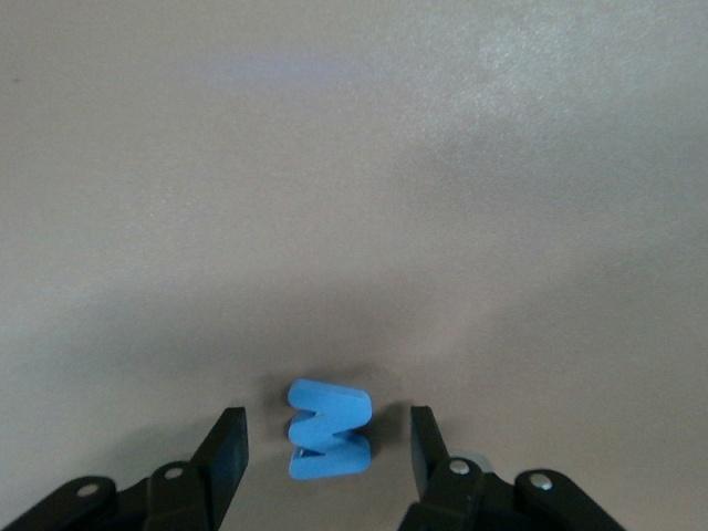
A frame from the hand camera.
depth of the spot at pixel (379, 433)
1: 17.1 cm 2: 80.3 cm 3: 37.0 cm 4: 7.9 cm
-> 1
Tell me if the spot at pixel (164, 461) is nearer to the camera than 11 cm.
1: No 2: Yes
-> 1
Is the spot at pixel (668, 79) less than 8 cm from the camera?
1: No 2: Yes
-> 1
